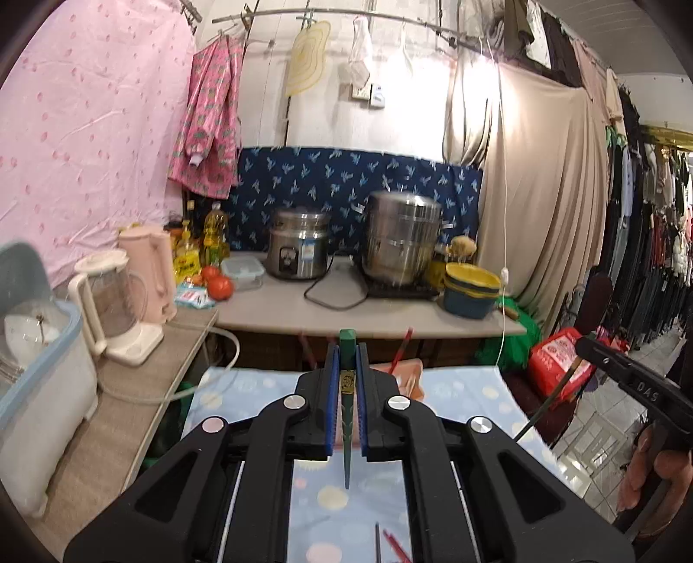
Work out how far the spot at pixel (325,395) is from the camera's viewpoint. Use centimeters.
8.0 cm

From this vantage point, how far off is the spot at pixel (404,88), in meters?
1.076 m

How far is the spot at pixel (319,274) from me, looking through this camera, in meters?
1.047 m

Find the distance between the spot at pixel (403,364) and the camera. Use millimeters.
443 mm

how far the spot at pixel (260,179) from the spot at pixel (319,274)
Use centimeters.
52.0 cm

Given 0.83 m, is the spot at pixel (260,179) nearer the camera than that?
no

